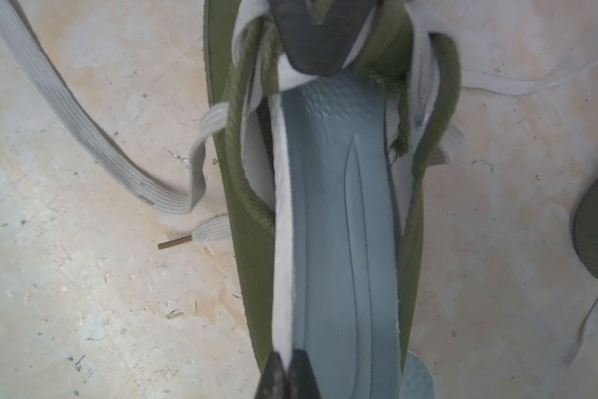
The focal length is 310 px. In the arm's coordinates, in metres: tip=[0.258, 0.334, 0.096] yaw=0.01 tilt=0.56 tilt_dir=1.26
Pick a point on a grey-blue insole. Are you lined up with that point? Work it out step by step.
Grey-blue insole: at (338, 341)
Spot straight below the gripper: (290, 354)
Offset right in the image ≈ 0.020 m
Offset up in the image ≈ -0.003 m
Image right, in the arm's axes = (cos(yaw), sin(yaw)) = (cos(0.01), sin(0.01)) = (1.000, 0.010)
Image up, in the arm's axes = (-sin(yaw), cos(yaw)) = (-0.010, 1.000)
Move = offset right × image right + offset up × image up = 0.020 × (1.000, 0.010) + (-0.003) × (-0.010, 1.000) = (0.020, -0.003) m
New position = tip + move = (0.258, 0.334) + (0.020, -0.003) = (0.278, 0.331) m
Distance to move = √(0.020² + (-0.003)²) = 0.02022 m
Lined up (within 0.02 m)? 0.02022 ≥ 0.02, so no
